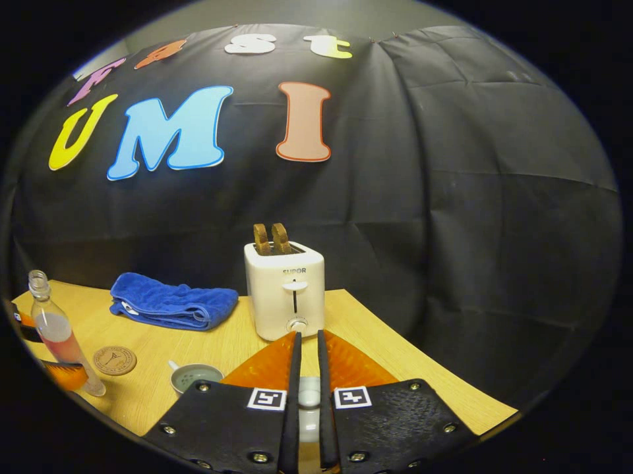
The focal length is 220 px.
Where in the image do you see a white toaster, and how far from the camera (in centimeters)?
[285, 295], 31.0 centimeters

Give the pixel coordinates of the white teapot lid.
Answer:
[308, 399]

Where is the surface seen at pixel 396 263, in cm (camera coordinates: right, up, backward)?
(22.9, -8.5, -57.0)

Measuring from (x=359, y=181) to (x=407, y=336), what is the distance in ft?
1.80

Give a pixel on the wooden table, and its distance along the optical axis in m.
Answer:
(384, 355), 0.270 m

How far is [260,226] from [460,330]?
1.791 ft

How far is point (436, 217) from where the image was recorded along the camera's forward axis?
0.48m

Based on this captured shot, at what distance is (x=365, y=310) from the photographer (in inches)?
17.81

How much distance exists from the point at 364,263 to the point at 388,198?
0.742 ft

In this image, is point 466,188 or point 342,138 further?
point 342,138

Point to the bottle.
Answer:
(57, 332)

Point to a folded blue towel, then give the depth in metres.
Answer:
(171, 308), 0.345 metres

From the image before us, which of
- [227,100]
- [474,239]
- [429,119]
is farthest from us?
[429,119]

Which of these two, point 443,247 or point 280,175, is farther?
point 280,175

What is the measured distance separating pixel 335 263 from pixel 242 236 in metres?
0.28

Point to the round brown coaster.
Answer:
(114,360)

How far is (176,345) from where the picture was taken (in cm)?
25.9

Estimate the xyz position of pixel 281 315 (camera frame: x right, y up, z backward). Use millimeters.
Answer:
(-54, -142, -312)

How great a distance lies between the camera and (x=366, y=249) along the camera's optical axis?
60.9 centimetres

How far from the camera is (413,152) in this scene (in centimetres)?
52.5

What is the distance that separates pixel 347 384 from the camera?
0.246ft

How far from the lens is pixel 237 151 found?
1.539 feet

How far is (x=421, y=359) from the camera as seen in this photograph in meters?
0.24
